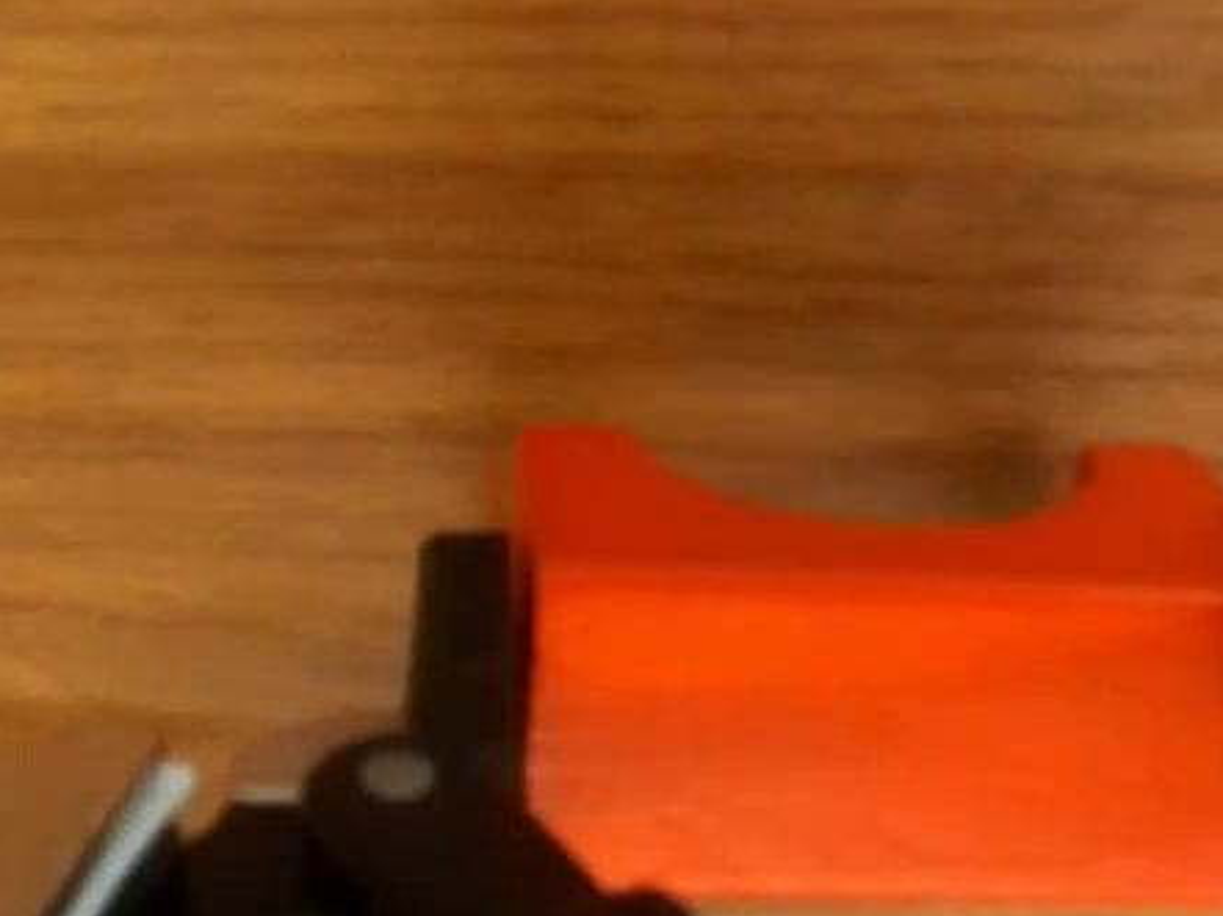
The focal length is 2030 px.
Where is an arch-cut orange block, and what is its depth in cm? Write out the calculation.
Position in the image: (881, 712)
Edges: (897, 901), (910, 530)
Size in the image = sqrt((910 - 897)**2 + (901 - 530)**2) = 371 px
Real size ~ 2.9 cm
Depth = focal length * real size / size in the image = 2030 * 2.9 / 371 = 15.9 cm
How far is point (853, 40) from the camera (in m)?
0.18
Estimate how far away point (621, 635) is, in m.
0.15
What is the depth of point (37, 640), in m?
0.19
